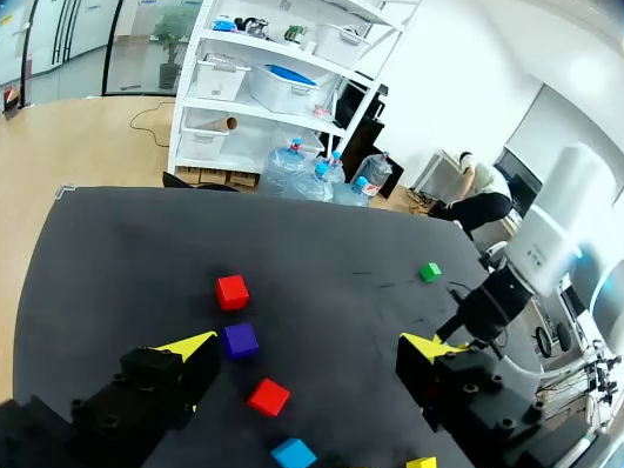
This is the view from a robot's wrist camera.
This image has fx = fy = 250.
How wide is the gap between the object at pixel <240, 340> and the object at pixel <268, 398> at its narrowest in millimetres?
32 mm.
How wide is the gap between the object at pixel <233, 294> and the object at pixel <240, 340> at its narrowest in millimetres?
29 mm.
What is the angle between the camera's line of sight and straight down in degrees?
51 degrees.
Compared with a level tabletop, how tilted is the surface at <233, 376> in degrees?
0 degrees.
